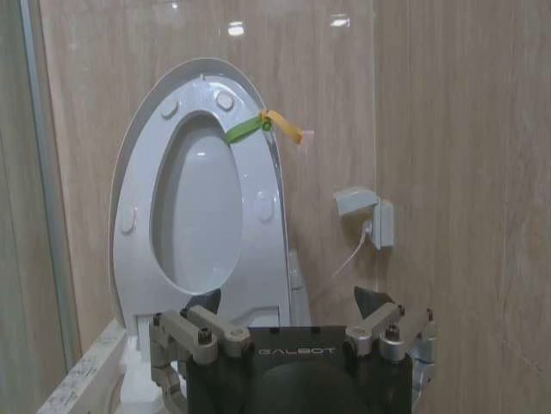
Input: I want to know how far the surface at (x=502, y=102) is from the camera.
Output: ~37.4 cm.
Input: what is distance of the surface at (x=471, y=57) to the camera
Output: ~43.4 cm.
Input: the depth at the surface at (x=168, y=294)?
Output: ~58.6 cm.
Input: Which one is more in the foreground, the surface at (x=295, y=173) or the surface at (x=505, y=205)?
Output: The surface at (x=505, y=205).
Input: Okay, the surface at (x=540, y=289) versus the surface at (x=158, y=130): which one's closer to the camera?
Output: The surface at (x=540, y=289).
Input: How far is the surface at (x=505, y=205) located from the surface at (x=168, y=294)?
Output: ~60.0 cm.
